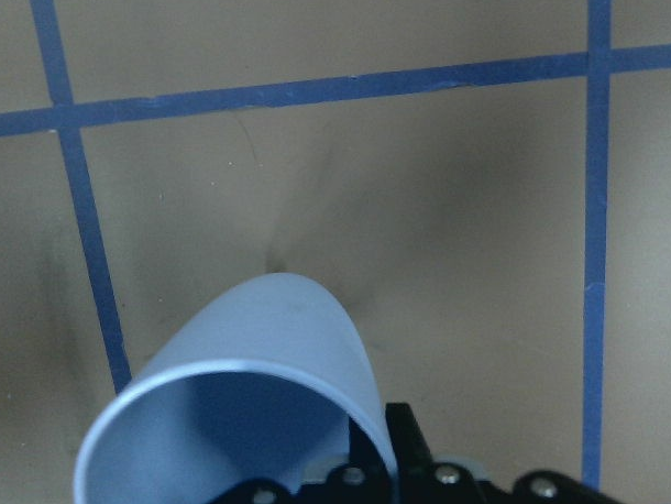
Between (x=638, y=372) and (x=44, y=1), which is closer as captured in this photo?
(x=44, y=1)

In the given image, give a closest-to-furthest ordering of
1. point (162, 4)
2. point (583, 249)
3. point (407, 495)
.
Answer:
point (407, 495)
point (162, 4)
point (583, 249)

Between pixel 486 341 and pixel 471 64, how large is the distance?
5.11 inches

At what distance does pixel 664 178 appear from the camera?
0.753ft

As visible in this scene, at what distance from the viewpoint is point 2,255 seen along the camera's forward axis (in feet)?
0.796

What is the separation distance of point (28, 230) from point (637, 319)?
0.294m

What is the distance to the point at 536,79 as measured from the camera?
220mm

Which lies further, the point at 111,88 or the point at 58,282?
the point at 58,282

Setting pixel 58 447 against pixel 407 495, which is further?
pixel 58 447

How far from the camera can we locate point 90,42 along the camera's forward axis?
8.60 inches

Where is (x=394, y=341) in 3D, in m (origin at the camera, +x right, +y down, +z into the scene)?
(0.029, 0.044, 0.251)

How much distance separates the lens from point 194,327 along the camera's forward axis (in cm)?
16.5

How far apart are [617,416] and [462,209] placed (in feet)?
0.451

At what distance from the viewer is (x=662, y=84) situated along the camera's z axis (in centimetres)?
22.0

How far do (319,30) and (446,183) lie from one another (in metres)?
0.086

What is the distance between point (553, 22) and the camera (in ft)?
0.702

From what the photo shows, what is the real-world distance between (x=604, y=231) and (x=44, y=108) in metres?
0.259

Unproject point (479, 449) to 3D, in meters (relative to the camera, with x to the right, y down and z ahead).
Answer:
(0.075, 0.103, 0.265)

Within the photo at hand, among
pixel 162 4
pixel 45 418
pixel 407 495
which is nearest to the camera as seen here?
pixel 407 495

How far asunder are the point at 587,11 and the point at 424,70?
0.072 meters

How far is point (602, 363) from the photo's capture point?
0.252 metres

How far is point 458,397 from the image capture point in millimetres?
258

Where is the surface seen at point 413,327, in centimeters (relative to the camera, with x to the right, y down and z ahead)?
(3.8, 3.7, 24.9)
